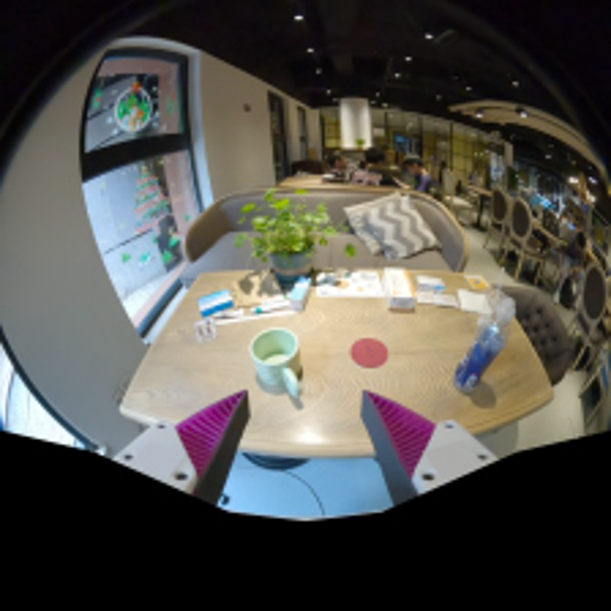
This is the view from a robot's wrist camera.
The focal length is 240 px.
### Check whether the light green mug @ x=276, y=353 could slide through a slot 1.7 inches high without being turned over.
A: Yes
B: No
B

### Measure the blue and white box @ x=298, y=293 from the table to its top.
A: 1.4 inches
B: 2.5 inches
A

